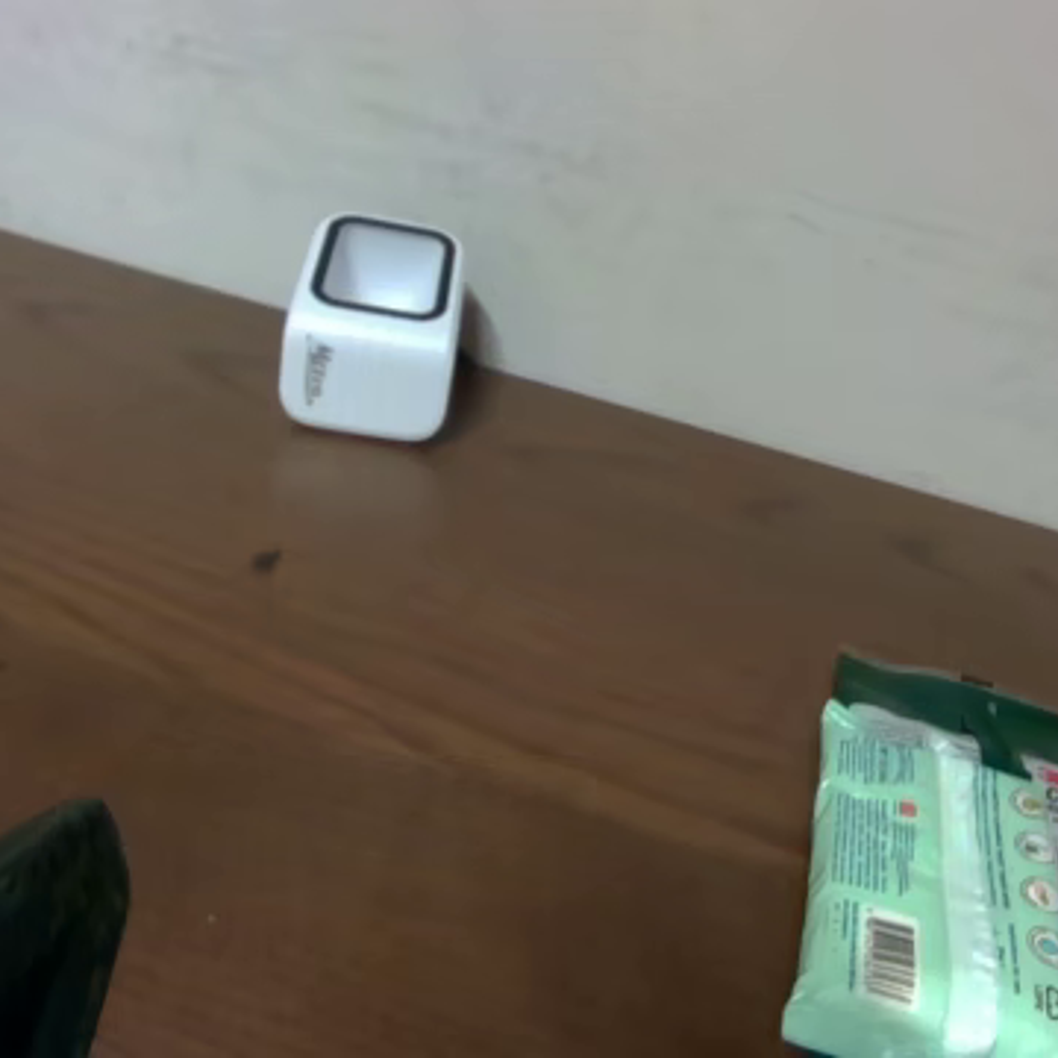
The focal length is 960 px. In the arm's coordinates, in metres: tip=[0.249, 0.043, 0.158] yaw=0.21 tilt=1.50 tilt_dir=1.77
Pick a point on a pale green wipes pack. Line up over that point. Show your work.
Pale green wipes pack: pixel (938, 965)
Spot straight below the gripper: below the image
Gap right in the image: about 0.124 m
Gap up in the image: about 0.107 m
Image right, in the arm's axes = (cos(yaw), sin(yaw)) = (cos(0.21), sin(0.21)) = (0.978, 0.208)
Image up, in the arm's axes = (-sin(yaw), cos(yaw)) = (-0.208, 0.978)
Move = gap right * image right + gap up * image up = 0.124 * (0.978, 0.208) + 0.107 * (-0.208, 0.978) = (0.099, 0.130) m
New position = tip + move = (0.249, 0.043) + (0.099, 0.130) = (0.348, 0.173) m
Length of the move = sqrt(0.099^2 + 0.130^2) = 0.163 m
Already lined up (within 0.02 m)? 0.163 >= 0.02, so no
